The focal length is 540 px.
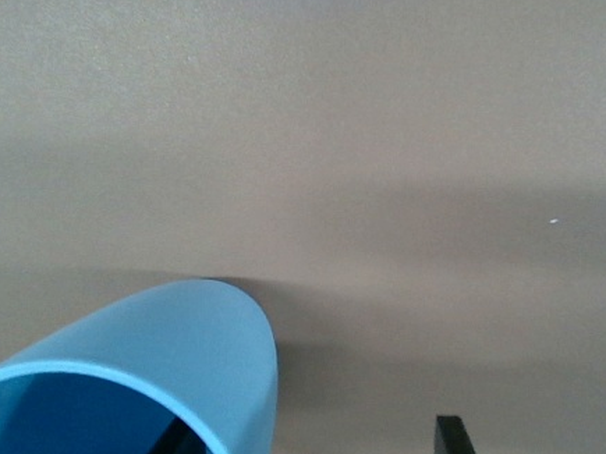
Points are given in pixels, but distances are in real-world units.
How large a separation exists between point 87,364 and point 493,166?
15.4 centimetres

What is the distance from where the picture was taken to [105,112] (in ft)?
0.703

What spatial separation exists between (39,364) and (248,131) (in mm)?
117

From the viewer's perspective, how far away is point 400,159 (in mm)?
204

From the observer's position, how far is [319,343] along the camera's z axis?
0.731 feet

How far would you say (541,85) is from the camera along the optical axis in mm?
193

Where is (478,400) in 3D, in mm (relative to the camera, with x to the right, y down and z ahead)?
(74, 74, 220)

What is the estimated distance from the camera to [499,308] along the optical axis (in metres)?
0.211

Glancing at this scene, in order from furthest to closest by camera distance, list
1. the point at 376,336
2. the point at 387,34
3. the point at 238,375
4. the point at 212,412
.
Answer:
the point at 376,336 → the point at 387,34 → the point at 238,375 → the point at 212,412

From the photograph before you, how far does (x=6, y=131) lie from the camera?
221mm

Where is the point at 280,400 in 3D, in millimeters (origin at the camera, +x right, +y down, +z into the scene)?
(-9, 74, 230)

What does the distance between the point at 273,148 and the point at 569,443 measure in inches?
6.96

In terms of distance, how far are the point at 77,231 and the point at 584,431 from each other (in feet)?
0.746

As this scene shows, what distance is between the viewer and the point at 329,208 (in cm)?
21.1

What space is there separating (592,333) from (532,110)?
94 mm

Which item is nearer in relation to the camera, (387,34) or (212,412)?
(212,412)

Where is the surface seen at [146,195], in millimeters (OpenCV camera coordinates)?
(-61, -12, 219)

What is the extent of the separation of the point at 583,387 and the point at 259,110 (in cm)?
17.4

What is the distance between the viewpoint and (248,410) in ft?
0.464

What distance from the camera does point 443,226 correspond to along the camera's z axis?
207 mm

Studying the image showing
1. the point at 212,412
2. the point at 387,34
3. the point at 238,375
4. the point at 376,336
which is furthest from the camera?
the point at 376,336

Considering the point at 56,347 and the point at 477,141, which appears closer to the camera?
the point at 56,347

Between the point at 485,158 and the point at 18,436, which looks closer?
the point at 18,436
